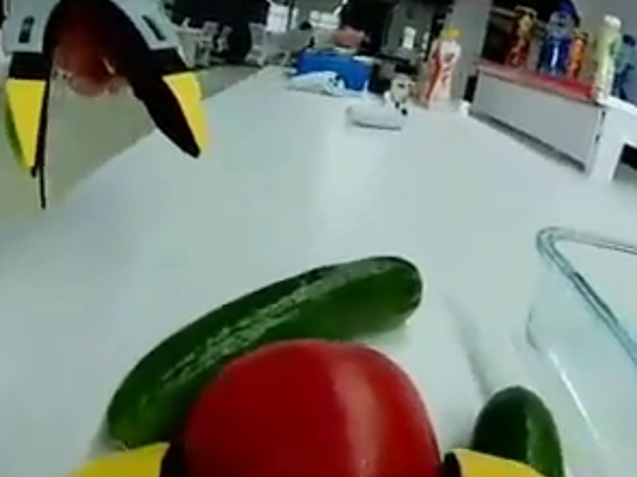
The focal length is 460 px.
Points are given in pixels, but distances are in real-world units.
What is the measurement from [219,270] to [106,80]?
5.55 inches

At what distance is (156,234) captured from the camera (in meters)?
0.269

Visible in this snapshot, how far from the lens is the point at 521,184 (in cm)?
57.4

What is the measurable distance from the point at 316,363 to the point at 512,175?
0.605 metres

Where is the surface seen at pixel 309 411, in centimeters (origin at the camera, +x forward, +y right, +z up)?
(8.6, -0.2, -3.4)

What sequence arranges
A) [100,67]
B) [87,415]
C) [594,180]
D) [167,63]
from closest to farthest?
[87,415] < [167,63] < [100,67] < [594,180]

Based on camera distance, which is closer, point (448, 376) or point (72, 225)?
point (448, 376)

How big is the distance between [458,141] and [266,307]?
2.354ft

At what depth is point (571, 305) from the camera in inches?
7.00

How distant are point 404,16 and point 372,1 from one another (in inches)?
19.35

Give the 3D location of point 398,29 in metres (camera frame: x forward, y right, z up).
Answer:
(5.731, 1.102, 2.883)

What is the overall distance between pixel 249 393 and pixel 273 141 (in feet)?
1.527

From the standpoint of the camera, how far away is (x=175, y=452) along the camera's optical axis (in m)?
0.097

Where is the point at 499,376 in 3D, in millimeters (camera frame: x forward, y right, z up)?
(196, 85, -65)

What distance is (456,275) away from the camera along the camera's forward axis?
0.287m

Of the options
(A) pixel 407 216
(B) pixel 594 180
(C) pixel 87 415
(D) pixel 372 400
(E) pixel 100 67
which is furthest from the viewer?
(B) pixel 594 180

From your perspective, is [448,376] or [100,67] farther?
[100,67]

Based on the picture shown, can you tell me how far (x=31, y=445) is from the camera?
0.383 ft

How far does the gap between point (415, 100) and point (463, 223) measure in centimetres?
96.6

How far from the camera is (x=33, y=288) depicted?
19.3cm

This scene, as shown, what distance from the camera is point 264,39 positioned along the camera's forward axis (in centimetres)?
535.1

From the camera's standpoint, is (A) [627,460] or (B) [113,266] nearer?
(A) [627,460]

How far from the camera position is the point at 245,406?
91 mm
